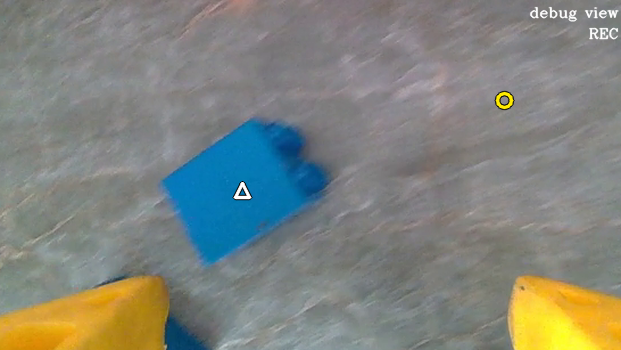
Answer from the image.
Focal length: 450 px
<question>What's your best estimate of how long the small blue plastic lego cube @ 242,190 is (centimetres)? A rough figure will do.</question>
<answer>I'd put the small blue plastic lego cube @ 242,190 at 5 cm.</answer>
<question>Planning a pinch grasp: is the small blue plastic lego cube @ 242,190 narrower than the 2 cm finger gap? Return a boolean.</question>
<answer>False</answer>
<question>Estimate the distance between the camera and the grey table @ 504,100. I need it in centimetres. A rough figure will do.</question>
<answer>It's about 16 cm away.</answer>
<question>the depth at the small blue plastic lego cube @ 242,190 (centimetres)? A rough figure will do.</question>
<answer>Close to 14 cm.</answer>
